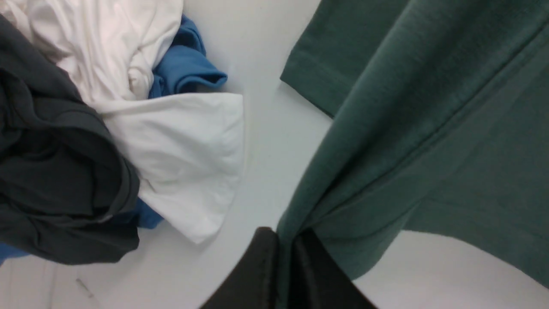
Depth-wise, which is further back, the surface at (35,169) or the white cloth at (188,154)?
the white cloth at (188,154)
